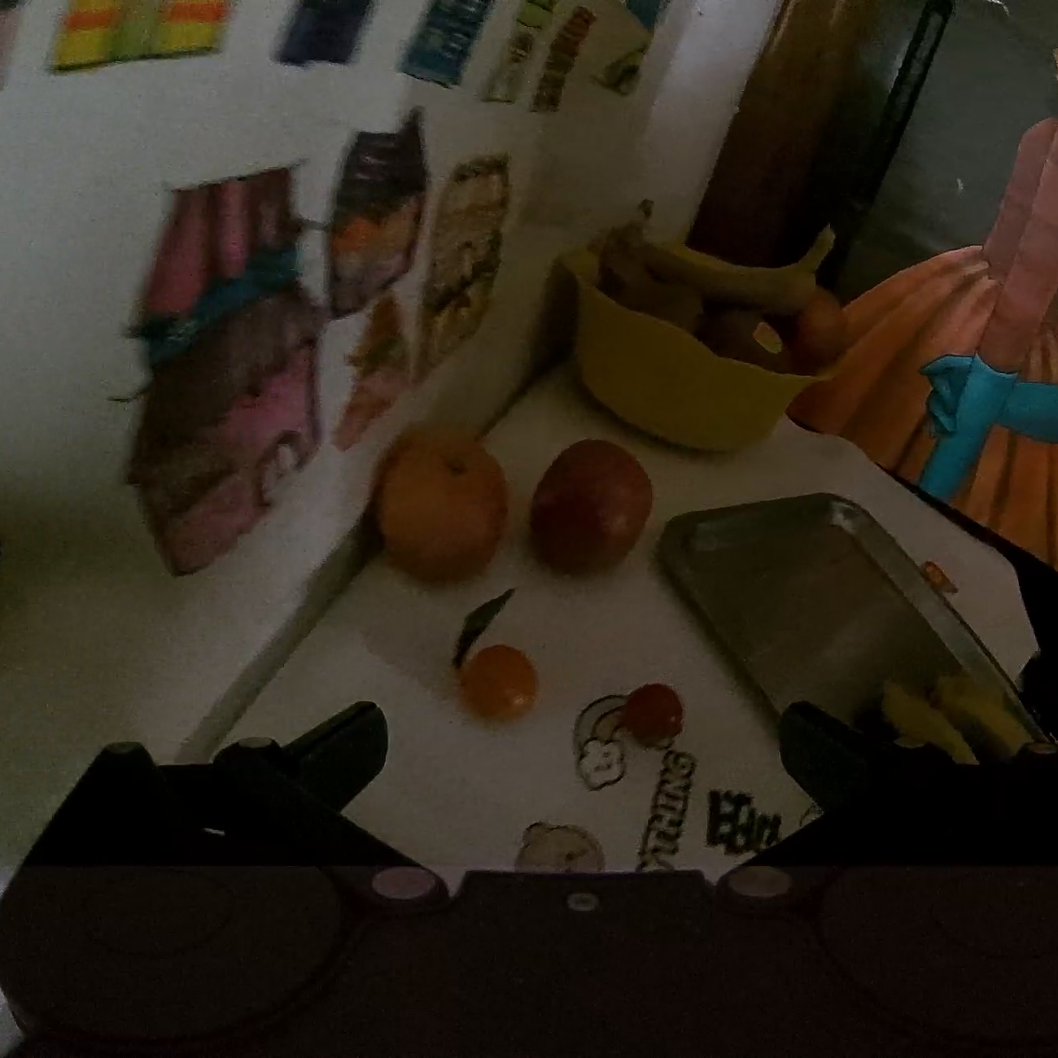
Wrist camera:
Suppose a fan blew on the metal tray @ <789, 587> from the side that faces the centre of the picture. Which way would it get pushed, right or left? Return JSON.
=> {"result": "right"}
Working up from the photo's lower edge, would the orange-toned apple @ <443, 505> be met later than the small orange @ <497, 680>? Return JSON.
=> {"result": "yes"}
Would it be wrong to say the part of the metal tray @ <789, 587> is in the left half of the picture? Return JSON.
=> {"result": "yes"}
